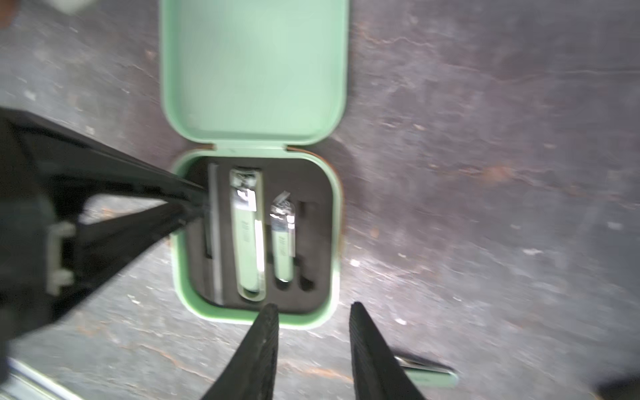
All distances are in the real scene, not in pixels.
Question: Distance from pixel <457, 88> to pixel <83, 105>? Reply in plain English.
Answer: Pixel <83, 105> and pixel <457, 88> are 24.8 cm apart.

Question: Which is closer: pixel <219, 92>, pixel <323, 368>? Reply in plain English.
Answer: When pixel <219, 92> and pixel <323, 368> are compared by distance to the camera, the closer is pixel <219, 92>.

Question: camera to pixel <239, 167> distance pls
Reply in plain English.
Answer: Looking through the camera, pixel <239, 167> is about 14.7 cm away.

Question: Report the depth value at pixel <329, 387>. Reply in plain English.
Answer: In camera coordinates, pixel <329, 387> has a depth of 17.5 cm.

